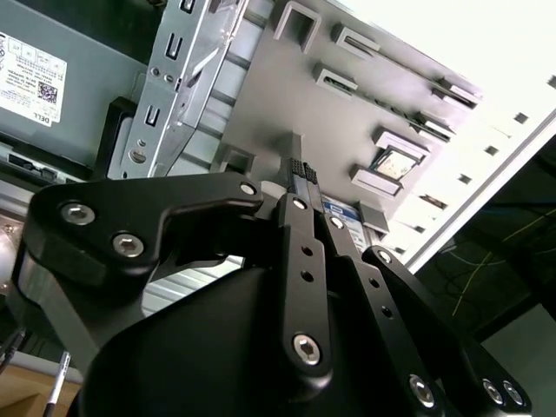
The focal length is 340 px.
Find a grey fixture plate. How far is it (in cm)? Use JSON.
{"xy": [281, 100], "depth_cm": 33.9}
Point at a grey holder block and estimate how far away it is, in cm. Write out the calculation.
Pixel: (342, 86)
Edge pixels: (313, 71), (355, 91)
Span in the image = √((355 − 313)² + (91 − 71)²) = 47 px
Actual span ≈ 4.2 cm
Distance = focal length × actual span ÷ span in the image = 340 × 4.2 ÷ 47 = 30.4 cm
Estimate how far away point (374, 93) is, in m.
0.332
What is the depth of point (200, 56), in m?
0.190
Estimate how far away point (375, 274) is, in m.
0.102
